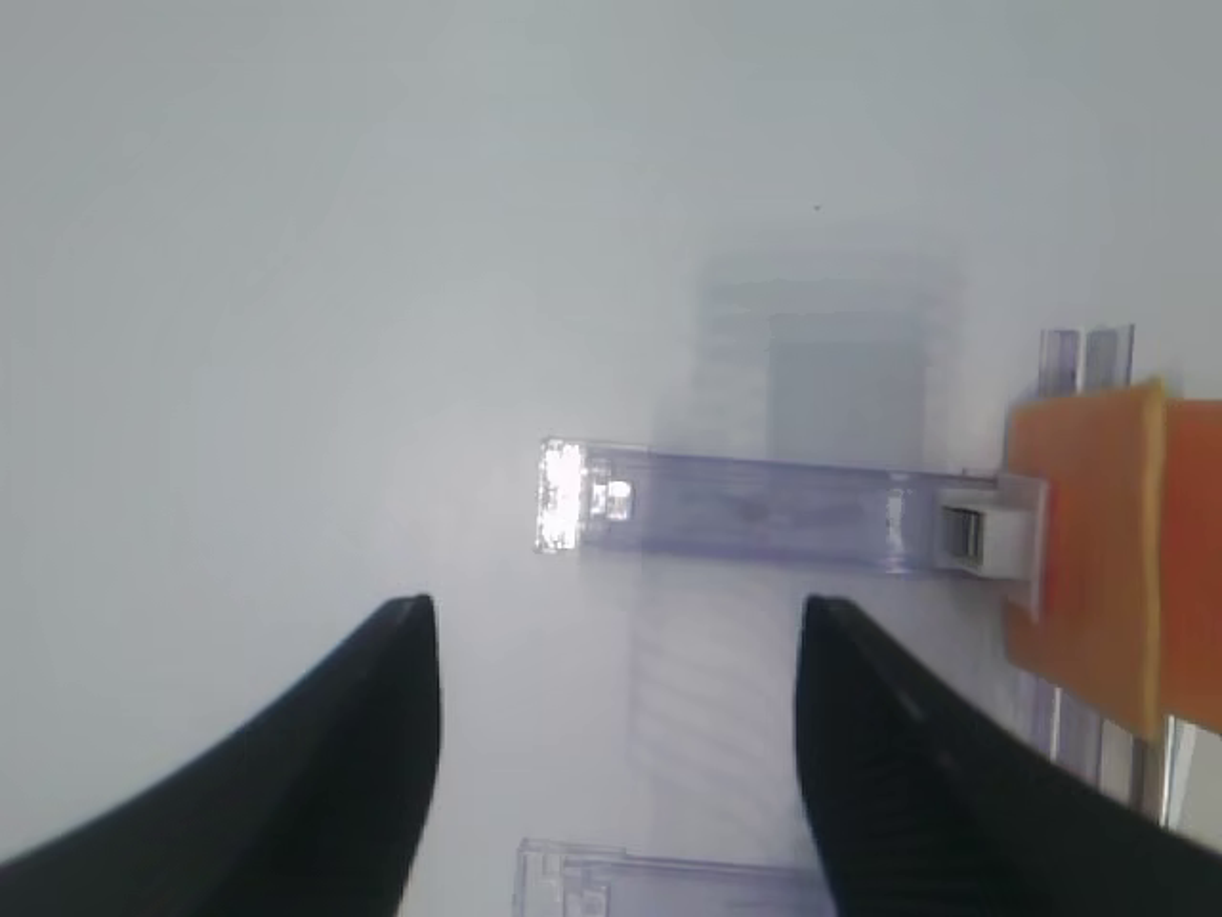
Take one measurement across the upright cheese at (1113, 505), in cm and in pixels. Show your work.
Real size ≈ 8.2 cm
Edge pixels: (1113, 390), (1113, 719)
Size in the image = 719 − 390 = 329 px
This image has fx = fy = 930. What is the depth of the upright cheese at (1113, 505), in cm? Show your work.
Depth = focal length × real size ÷ size in the image = 930 × 8.2 ÷ 329 = 23.2 cm
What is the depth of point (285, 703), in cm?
8.9
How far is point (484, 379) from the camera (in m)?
0.321
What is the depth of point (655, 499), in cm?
31.9
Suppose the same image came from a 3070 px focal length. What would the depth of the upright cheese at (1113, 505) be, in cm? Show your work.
Depth = focal length × real size ÷ size in the image = 3070 × 8.2 ÷ 329 = 76.5 cm
